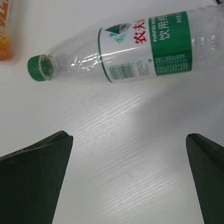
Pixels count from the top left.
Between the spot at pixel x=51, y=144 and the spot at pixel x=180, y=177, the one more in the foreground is the spot at pixel x=51, y=144.
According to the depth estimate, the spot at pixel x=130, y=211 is 28 centimeters from the camera.
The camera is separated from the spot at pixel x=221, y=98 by 24 centimeters.
